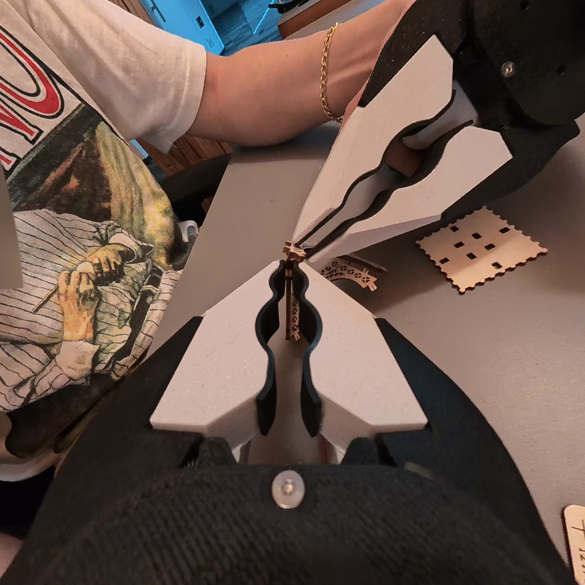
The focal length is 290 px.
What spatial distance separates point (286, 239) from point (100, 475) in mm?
214

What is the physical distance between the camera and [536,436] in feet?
0.39

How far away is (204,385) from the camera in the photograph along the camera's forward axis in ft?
0.24

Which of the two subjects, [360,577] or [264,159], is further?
[264,159]

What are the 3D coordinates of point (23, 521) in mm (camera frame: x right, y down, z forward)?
(-286, 241, 304)

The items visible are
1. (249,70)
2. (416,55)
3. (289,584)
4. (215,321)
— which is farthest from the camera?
(249,70)

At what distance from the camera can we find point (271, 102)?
0.30 meters

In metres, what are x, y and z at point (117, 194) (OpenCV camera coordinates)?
(-0.193, -0.108, 0.309)

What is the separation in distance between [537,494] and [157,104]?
0.42m

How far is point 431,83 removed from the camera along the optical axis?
4.80 inches

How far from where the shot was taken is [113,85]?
28.8cm

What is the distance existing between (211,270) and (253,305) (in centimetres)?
18.7

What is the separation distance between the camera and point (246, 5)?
4.41 meters

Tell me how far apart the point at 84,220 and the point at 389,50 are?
11.80 inches

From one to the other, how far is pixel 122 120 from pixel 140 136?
2.5cm

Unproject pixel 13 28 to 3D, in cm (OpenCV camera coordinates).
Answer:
(-23.5, -22.3, 23.3)

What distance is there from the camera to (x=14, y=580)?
0.141ft

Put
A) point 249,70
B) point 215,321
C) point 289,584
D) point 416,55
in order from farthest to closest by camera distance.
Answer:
point 249,70 → point 416,55 → point 215,321 → point 289,584

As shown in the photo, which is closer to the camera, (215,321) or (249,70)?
(215,321)

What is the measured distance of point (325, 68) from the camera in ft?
0.82

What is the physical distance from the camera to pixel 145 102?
30.5cm

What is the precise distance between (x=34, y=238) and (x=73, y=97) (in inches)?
5.56

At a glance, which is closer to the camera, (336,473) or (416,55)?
(336,473)
